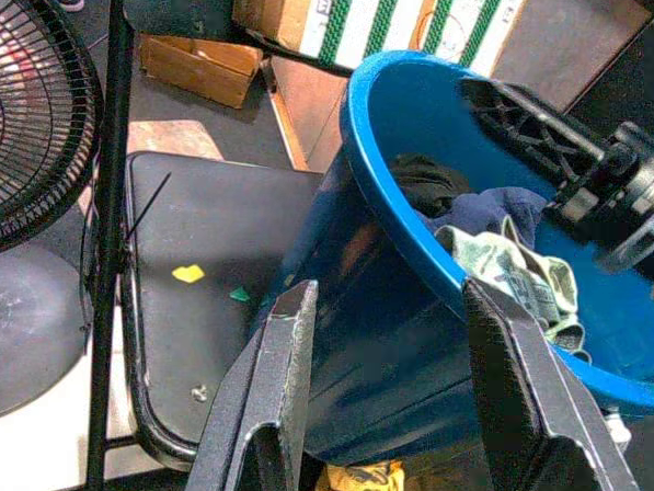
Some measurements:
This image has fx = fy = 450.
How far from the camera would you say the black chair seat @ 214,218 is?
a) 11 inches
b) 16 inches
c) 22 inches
c)
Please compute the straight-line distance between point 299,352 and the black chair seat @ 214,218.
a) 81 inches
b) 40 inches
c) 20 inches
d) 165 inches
c)
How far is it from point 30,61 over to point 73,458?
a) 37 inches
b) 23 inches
b)
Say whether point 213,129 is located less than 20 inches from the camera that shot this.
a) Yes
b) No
b)
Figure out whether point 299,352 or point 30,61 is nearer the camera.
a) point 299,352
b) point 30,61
a)
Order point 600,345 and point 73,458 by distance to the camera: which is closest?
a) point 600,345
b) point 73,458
a)
